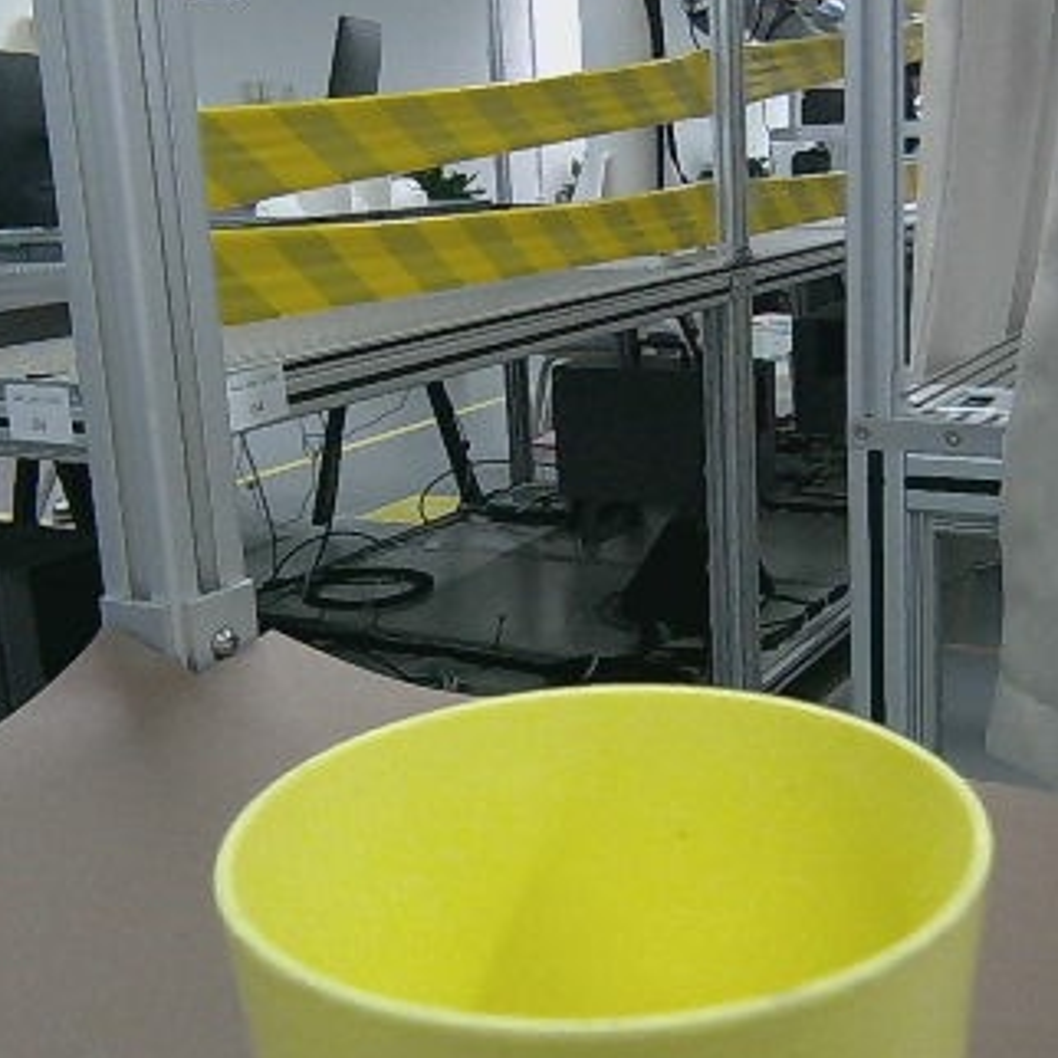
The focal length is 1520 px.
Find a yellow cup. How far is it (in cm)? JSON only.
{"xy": [606, 964], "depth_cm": 19.2}
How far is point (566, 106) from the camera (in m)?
1.876
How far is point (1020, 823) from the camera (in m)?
0.356
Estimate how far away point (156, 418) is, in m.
0.428
